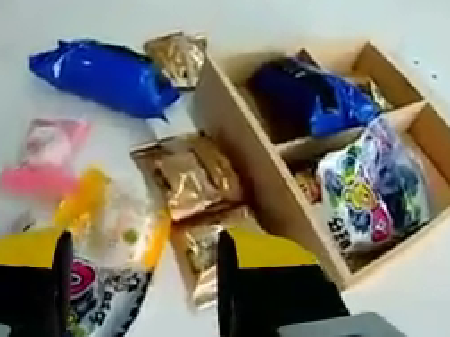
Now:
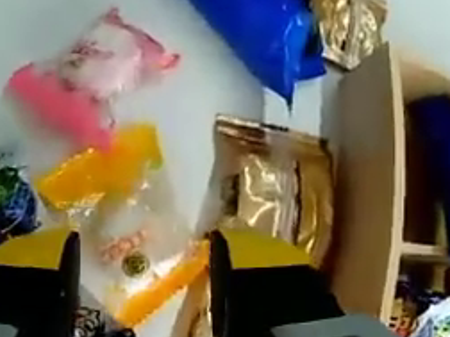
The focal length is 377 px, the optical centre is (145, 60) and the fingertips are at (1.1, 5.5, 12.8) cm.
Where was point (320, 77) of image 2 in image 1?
[178, 99]
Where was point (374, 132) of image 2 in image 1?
[228, 111]
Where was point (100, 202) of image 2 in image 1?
[91, 214]
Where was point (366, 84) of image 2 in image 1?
[209, 89]
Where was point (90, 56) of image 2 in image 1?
[40, 144]
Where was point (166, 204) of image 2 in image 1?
[127, 198]
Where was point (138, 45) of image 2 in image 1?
[63, 129]
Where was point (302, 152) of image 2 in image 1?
[190, 142]
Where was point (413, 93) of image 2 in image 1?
[245, 77]
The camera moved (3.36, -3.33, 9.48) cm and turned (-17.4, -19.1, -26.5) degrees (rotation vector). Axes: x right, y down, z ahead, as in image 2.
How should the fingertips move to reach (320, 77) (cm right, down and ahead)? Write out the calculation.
Same point in image 1: (178, 99)
Lens distortion: significant, but it mostly cancels in the depth
Without the rotation = (178, 99) rotated by (17.4, 19.1, 26.5) degrees = (315, 28)
Parallax in y = 28 − 77 = -49 px
Pixels from centre = 28 − 60 = -32 px
Depth = (focal length × move down − pixels from centre × move ahead) ÷ parallax = (377 × (-3.33) − (-32) × 9.48) ÷ (-49) = (-1255.41 − (-303.36)) ÷ (-49) = -952.05 ÷ (-49) = 19.4 cm
Right of the camera ≈ 9.7 cm
Down from the camera ≈ 0.9 cm
From the fingertips = (right, down, depth) − fingertips = (9.7, 0.9, 19.4) − (1.1, 5.5, 12.8) = (8.6, -4.6, 6.6) cm
Between the fingers? no
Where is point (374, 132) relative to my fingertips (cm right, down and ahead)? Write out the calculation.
Same point in image 1: (228, 111)
Lens distortion: too large to triangulate
Depth ≈ 14.9 cm
Right of the camera ≈ 10.6 cm
Down from the camera ≈ 3.4 cm
From the fingertips = (right, down, depth) − fingertips = (10.6, 3.4, 14.9) − (1.1, 5.5, 12.8) = (9.5, -2.1, 2.1) cm
Between the fingers? no
